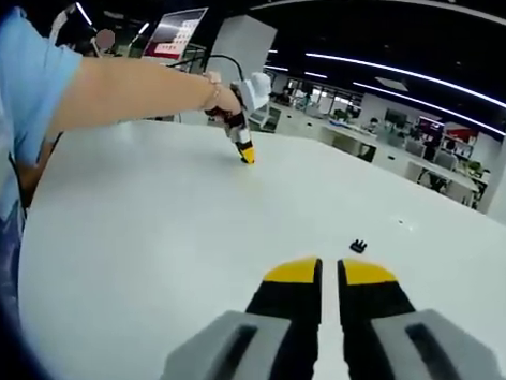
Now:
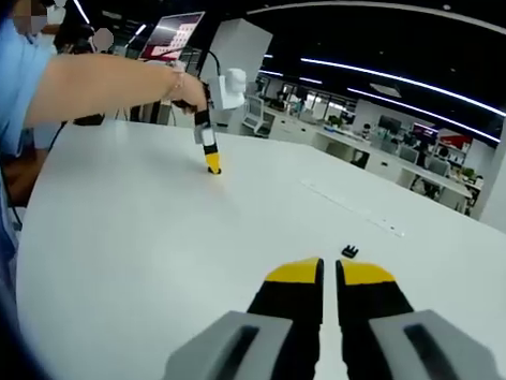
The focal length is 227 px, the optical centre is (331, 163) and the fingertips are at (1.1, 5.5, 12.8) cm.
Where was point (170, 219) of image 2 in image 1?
[179, 219]
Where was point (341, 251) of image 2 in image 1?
[349, 246]
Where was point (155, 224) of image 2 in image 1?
[163, 224]
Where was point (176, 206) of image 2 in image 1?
[185, 205]
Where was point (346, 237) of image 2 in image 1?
[354, 232]
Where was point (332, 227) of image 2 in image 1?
[339, 221]
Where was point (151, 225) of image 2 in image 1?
[160, 226]
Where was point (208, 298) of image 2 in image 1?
[212, 299]
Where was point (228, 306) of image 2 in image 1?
[230, 306]
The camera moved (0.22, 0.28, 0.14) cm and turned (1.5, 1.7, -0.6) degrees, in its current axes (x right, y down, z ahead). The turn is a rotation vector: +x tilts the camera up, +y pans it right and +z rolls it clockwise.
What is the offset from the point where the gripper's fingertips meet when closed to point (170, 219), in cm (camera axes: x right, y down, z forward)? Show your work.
Match in image 1: (179, 219)
Lens distortion: too large to triangulate
Depth by eye ≈ 22.2 cm
Right of the camera ≈ -19.7 cm
Down from the camera ≈ 6.9 cm
From the fingertips = (right, down, depth) - fingertips = (-19.7, 6.9, 22.2) - (1.1, 5.5, 12.8) = (-20.8, 1.4, 9.4) cm
Between the fingers? no
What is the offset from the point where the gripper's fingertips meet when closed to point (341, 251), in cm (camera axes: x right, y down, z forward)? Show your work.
Match in image 1: (349, 246)
Lens distortion: small
With the camera's turn undone = (349, 246) rotated by (-1.5, -1.7, 0.6) degrees = (341, 253)
Disparity in y = 253 - 251 = 2 px, too small to triangulate
Depth by eye ≈ 31.2 cm
Right of the camera ≈ 1.5 cm
Down from the camera ≈ 12.8 cm
From the fingertips = (right, down, depth) - fingertips = (1.5, 12.8, 31.2) - (1.1, 5.5, 12.8) = (0.4, 7.3, 18.4) cm
Between the fingers? no
